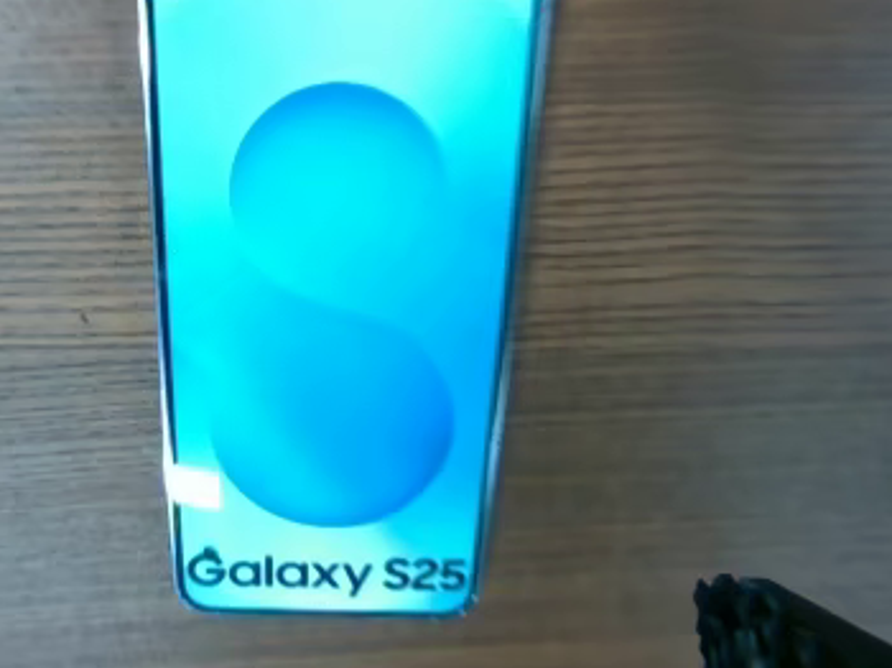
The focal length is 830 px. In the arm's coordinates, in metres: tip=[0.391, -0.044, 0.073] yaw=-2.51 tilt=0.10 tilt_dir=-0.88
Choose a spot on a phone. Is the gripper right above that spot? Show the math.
Phone: at (345, 42)
Spot straight below the gripper: (341, 360)
Offset right in the image ≈ 0.000 m
Offset up in the image ≈ 0.061 m
Image right, in the arm's axes = (cos(yaw), sin(yaw)) = (cos(-2.51), sin(-2.51)) = (-0.807, -0.590)
Image up, in the arm's axes = (-sin(yaw), cos(yaw)) = (0.590, -0.807)
Move = offset right * image right + offset up * image up = 0.000 * (-0.807, -0.590) + 0.061 * (0.590, -0.807) = (0.036, -0.049) m
Goal = tip + move = (0.391, -0.044) + (0.036, -0.049) = (0.427, -0.093) m
Distance to move = sqrt(0.036^2 + (-0.049)^2) = 0.061 m
Lined up (within 0.02 m)? 0.061 >= 0.02, so no
